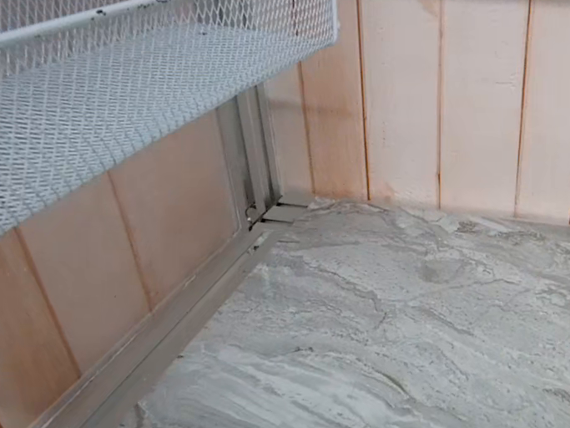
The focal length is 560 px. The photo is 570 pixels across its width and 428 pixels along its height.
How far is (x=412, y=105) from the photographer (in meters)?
0.48

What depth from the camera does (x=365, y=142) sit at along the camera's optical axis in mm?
519

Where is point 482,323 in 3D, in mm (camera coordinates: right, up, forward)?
(122, -64, 330)

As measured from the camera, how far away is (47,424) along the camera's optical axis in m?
0.40

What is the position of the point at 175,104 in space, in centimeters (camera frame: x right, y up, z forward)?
(-4.0, 4.0, 25.8)

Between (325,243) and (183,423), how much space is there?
6.90 inches

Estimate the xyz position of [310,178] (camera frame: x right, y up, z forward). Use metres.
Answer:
(0.029, 0.030, 0.561)

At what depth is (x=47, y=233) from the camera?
40.1 centimetres

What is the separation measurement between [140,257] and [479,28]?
0.30 metres

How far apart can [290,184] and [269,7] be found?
0.27 m

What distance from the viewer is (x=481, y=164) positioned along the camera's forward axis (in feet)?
1.55

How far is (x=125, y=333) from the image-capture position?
18.12 inches

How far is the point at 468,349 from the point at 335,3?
0.22m

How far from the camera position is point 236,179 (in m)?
0.55

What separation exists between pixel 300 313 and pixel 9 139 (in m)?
0.21

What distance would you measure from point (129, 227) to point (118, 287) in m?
0.04

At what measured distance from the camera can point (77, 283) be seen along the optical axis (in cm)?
42.1

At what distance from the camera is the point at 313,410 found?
297mm
